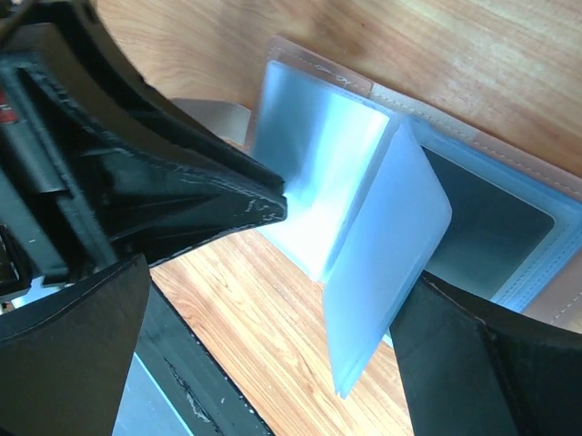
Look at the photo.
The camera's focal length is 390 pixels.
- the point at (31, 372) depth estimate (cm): 7
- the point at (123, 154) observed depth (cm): 14
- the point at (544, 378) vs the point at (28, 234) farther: point at (28, 234)
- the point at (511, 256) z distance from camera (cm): 14
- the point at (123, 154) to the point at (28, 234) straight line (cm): 4
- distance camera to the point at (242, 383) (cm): 30
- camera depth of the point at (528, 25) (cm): 12
